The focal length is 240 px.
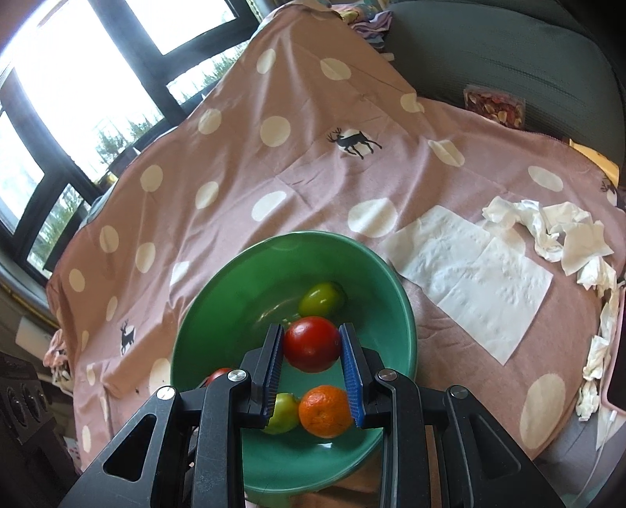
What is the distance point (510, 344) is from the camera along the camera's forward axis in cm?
14.7

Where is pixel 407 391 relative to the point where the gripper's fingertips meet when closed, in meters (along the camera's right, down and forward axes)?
(0.030, 0.004, -0.062)

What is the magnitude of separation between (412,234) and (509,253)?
116 millimetres

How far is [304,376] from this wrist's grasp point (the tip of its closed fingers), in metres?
0.102

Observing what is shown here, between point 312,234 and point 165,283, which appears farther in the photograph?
point 165,283

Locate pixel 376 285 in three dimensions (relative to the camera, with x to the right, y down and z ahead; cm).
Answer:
(4.8, 1.3, 17.7)

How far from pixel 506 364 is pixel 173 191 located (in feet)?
2.072

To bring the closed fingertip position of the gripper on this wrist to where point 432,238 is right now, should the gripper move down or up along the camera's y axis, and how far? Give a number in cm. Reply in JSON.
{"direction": "up", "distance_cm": 6.9}

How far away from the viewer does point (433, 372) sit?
16.5cm

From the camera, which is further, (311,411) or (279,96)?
(279,96)

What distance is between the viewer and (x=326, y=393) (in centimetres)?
16.1

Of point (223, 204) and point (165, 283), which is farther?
point (223, 204)

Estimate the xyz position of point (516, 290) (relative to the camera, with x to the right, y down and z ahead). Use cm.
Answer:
(19.6, 2.1, 17.1)

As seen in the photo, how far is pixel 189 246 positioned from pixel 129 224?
0.236 meters

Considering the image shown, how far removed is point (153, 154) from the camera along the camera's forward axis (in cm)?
45.7

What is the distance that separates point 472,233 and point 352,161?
231mm

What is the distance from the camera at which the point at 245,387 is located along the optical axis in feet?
0.245

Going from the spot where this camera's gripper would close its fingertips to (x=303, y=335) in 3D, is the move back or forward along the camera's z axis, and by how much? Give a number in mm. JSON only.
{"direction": "back", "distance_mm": 19}

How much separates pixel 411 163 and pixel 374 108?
0.155 m

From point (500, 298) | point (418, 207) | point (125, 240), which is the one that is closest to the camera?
point (500, 298)

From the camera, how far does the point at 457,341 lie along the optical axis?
0.561 feet

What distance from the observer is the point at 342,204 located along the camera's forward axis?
317 millimetres

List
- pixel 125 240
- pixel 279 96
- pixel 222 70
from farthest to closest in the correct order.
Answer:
pixel 222 70, pixel 125 240, pixel 279 96

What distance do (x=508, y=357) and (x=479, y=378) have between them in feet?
0.108

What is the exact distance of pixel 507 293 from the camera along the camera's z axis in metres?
0.173

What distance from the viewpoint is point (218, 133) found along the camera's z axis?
456 millimetres

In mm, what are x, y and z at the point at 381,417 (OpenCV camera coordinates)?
(22, 48, 64)
